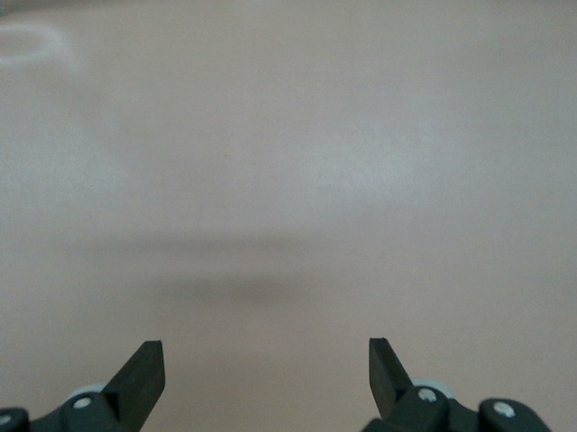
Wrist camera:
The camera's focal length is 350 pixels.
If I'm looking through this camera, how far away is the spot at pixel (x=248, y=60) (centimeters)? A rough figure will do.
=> It's 58 cm away.
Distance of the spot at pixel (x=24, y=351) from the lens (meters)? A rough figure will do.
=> Its depth is about 0.64 m.
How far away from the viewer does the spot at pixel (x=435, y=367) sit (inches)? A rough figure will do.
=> Roughly 23 in from the viewpoint.
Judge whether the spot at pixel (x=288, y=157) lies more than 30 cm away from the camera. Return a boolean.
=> True
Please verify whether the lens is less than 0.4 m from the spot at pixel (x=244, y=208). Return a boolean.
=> False
